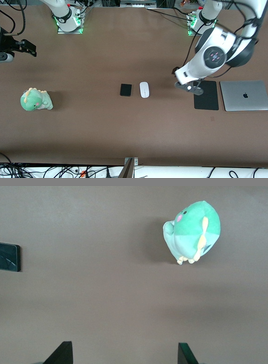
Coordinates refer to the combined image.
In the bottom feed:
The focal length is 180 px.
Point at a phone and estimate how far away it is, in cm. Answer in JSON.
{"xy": [7, 256], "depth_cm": 55.7}
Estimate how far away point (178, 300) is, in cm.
60.1
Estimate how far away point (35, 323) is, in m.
0.622
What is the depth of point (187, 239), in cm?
39.7
